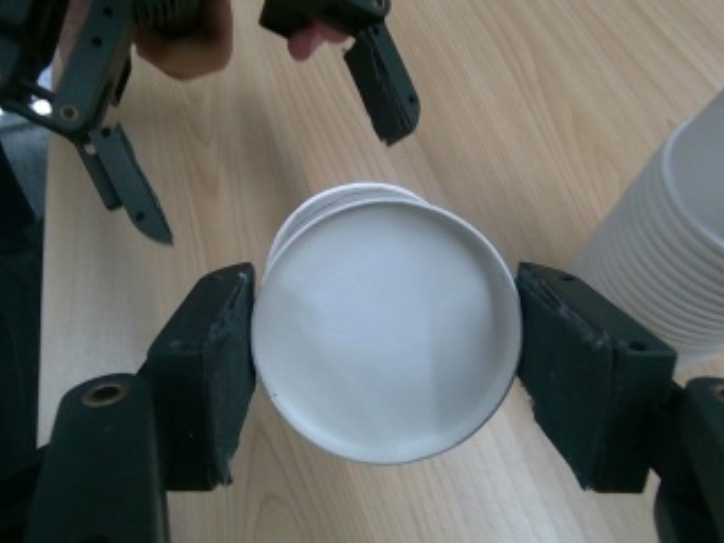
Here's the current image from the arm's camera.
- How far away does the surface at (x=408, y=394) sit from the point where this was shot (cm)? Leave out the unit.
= 9.3
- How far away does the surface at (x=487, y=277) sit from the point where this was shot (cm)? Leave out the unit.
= 9.2
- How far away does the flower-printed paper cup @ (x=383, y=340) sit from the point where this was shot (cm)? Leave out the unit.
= 9.2
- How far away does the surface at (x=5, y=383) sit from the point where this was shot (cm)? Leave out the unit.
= 28.8
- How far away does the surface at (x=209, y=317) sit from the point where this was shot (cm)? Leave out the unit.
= 7.7
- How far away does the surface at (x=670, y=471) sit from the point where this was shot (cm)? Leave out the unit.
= 7.0
